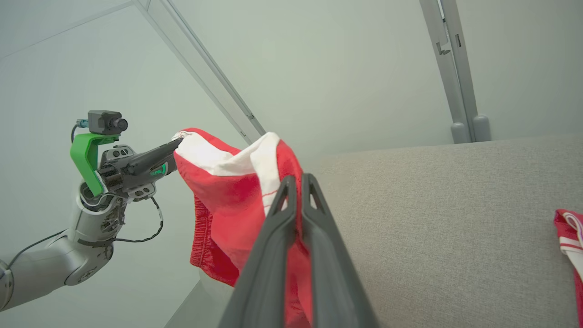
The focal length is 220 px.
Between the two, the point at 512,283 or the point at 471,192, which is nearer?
the point at 512,283

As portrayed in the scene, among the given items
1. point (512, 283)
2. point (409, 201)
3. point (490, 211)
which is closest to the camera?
point (512, 283)

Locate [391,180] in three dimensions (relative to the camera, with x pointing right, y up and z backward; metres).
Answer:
(0.207, -0.036, -0.461)

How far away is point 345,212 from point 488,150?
278 millimetres

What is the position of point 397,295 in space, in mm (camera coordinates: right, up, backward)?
(146, -182, -302)

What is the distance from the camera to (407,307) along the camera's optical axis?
11.22 inches

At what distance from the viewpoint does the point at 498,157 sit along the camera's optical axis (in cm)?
35.9

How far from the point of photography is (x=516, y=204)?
28.9 cm

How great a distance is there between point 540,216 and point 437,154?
0.20 m

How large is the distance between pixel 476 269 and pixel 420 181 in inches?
6.99

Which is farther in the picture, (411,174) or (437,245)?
(411,174)

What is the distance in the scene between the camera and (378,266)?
1.136 feet

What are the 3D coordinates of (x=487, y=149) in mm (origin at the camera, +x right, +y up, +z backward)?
(343, 23, -381)

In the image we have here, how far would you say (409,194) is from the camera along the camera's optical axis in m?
0.41

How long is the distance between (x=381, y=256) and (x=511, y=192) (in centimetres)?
20.5

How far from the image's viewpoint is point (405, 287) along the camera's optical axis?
30.2 cm

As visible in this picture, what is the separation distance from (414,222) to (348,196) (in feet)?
0.53

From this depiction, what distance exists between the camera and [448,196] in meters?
0.36

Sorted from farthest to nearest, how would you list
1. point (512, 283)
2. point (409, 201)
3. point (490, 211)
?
point (409, 201) → point (490, 211) → point (512, 283)

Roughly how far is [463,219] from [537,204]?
0.09 m

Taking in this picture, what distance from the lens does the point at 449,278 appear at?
276 mm

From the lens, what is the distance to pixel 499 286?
24.1cm

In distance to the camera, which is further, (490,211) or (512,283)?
(490,211)
